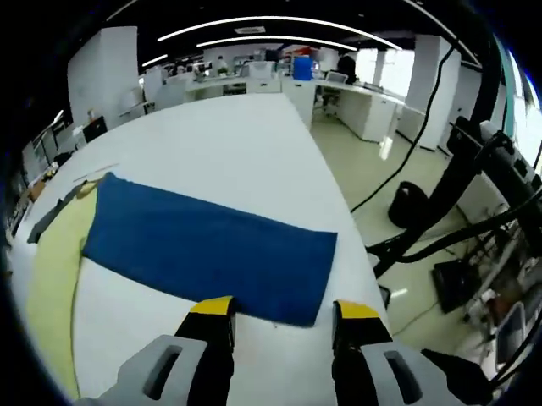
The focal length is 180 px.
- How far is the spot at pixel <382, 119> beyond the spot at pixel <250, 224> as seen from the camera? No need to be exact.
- 180 cm
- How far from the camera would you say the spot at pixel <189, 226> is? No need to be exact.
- 18 cm
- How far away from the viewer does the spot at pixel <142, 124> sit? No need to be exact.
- 54 cm
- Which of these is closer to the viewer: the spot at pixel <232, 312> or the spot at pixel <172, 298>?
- The spot at pixel <232, 312>
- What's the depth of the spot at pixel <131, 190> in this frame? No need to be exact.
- 22 cm
